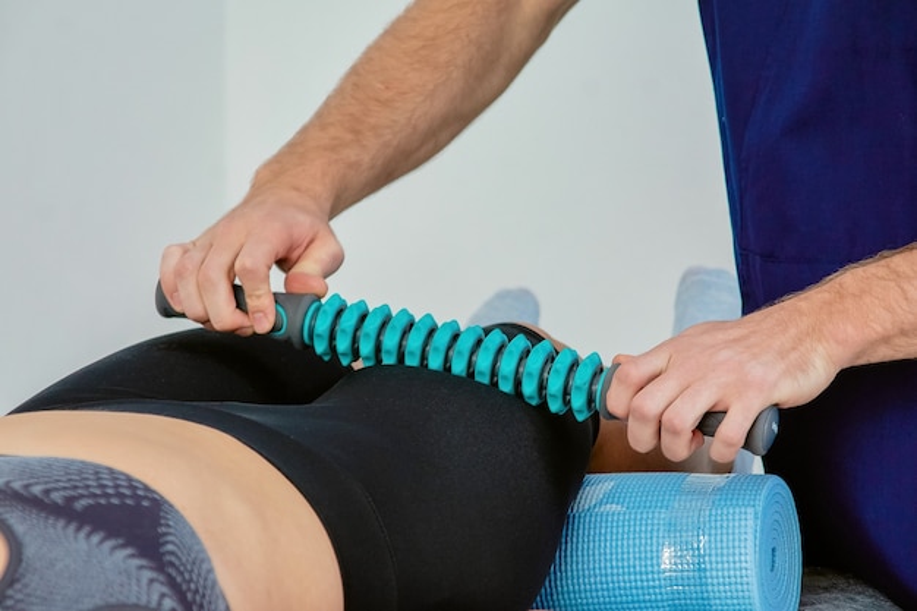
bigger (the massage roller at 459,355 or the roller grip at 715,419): The massage roller
